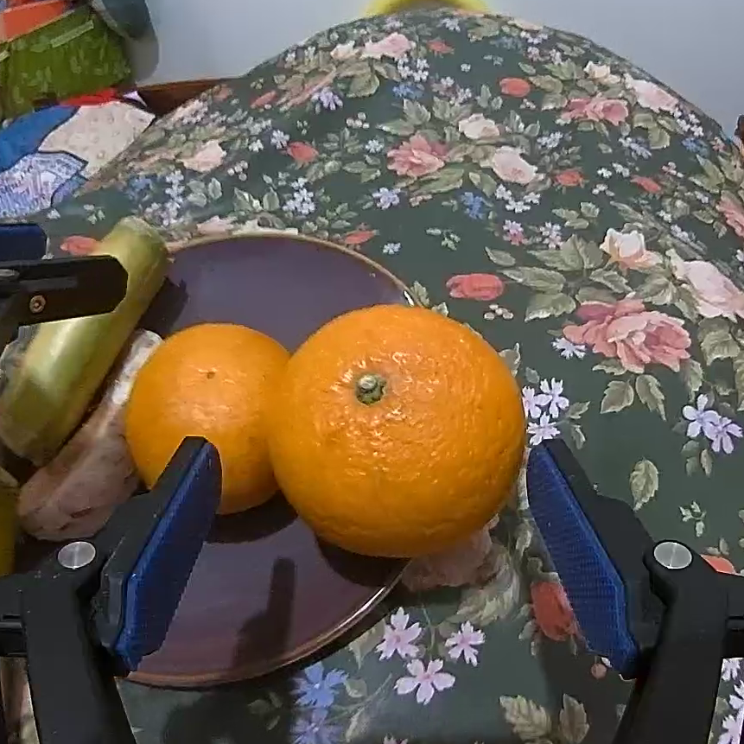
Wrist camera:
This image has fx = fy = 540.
To reach the small orange fruit at pixel x=397, y=420, which vertical direction in the picture must the dark purple plate at pixel x=268, y=595 travel?
Answer: up
If the dark floral cloth at pixel x=542, y=193 stays put, does the dark purple plate at pixel x=268, y=595 need a nudge closer to the camera or farther from the camera to meet it?
Answer: farther
Considering only width, is the small orange fruit at pixel x=397, y=420 narrow enough to pass between fingers opened to 40 mm? True or false?
Answer: False.
If the dark floral cloth at pixel x=542, y=193 is the reference, is the small orange fruit at pixel x=397, y=420 closer to the camera or farther away?
Answer: closer
If the robot picked up the dark floral cloth at pixel x=542, y=193 and carried it over to the small orange fruit at pixel x=397, y=420, would it move up or down in the image?
Answer: down
